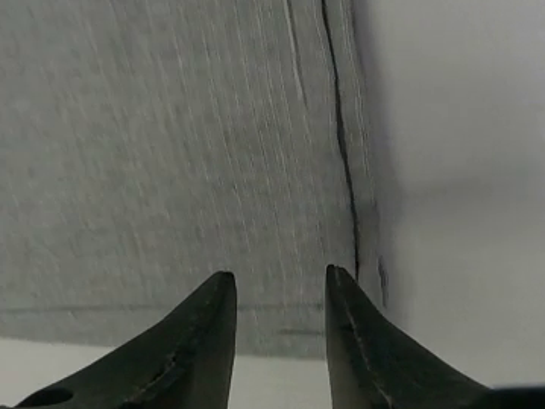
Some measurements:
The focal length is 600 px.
For alignment with the fabric at pixel (87,78), the direction of travel is left.
